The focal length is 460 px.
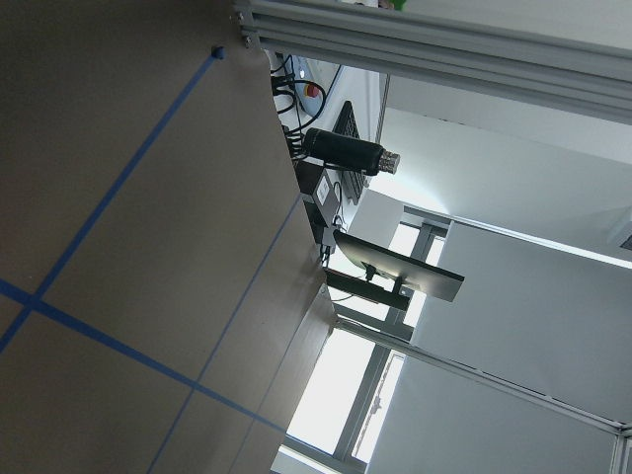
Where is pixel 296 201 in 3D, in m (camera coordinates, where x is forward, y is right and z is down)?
(0.898, -0.039, -0.074)

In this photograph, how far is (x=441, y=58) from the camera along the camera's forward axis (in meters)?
0.459

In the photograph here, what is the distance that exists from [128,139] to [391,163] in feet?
2.337

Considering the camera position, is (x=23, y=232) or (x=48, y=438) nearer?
(x=23, y=232)

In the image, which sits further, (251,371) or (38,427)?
(251,371)

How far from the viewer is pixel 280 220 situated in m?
0.854

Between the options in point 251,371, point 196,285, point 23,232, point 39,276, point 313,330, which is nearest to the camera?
point 23,232

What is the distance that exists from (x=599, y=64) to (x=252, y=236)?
52.8 centimetres

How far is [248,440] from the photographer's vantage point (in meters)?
1.088

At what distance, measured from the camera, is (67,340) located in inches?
17.65

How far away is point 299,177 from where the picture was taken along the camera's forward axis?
1093mm

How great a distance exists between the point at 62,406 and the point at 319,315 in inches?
36.41

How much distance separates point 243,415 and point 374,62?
79.4cm

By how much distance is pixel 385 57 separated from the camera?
48.8 centimetres

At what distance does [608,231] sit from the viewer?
260.0 cm

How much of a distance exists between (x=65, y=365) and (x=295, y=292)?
0.650 m

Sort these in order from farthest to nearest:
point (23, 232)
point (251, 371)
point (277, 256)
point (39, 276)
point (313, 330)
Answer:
point (313, 330) > point (251, 371) > point (277, 256) > point (39, 276) > point (23, 232)

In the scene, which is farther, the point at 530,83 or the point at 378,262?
the point at 378,262

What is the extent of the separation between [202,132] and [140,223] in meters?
0.133

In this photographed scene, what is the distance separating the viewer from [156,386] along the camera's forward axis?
628 mm

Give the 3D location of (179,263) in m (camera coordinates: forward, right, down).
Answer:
(0.585, -0.175, 0.030)

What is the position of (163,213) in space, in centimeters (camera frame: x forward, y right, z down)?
(52.6, -17.5, -3.0)

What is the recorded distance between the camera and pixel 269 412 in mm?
1183
